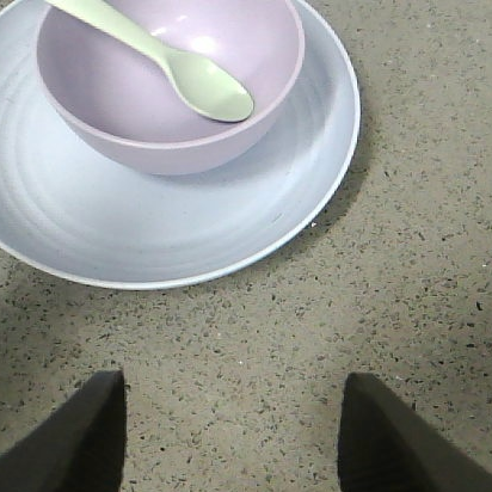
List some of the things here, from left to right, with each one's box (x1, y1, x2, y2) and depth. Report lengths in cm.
1. pink bowl: [37, 0, 305, 174]; 33.1 cm
2. light green spoon: [47, 0, 254, 122]; 33.6 cm

